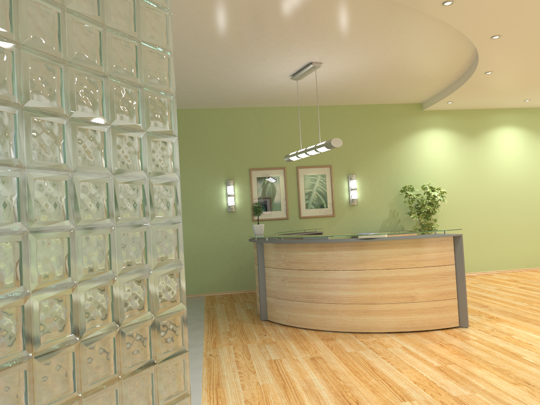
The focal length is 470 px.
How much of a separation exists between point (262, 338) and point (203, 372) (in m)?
1.21

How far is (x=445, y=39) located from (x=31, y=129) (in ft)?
18.4

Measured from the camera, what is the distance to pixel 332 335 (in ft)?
17.6

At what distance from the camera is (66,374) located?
5.25 feet

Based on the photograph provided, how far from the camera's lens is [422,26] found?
5.42 metres

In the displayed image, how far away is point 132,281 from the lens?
1907 millimetres

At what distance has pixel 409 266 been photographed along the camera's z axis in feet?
17.4

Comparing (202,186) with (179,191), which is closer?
(179,191)

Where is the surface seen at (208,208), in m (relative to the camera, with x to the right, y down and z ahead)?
(-1.15, 0.11, 8.73)

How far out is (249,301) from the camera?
7810mm

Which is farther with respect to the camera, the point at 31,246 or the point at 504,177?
the point at 504,177

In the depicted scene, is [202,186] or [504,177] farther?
[504,177]

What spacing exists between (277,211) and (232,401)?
5.48 metres

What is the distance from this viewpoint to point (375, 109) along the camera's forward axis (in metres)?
9.24

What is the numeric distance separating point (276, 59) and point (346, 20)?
1.37m

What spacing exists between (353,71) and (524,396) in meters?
4.98

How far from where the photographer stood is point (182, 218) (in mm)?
8657

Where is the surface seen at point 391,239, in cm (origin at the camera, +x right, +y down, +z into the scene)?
(136, 41, 525)

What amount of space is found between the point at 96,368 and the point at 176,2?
12.3 ft

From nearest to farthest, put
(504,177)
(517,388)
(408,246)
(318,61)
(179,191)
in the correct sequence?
(179,191)
(517,388)
(408,246)
(318,61)
(504,177)

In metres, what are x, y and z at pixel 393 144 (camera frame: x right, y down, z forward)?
(2.45, -1.14, 9.25)

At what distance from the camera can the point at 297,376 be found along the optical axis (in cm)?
408

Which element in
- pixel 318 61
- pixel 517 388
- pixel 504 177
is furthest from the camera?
pixel 504 177
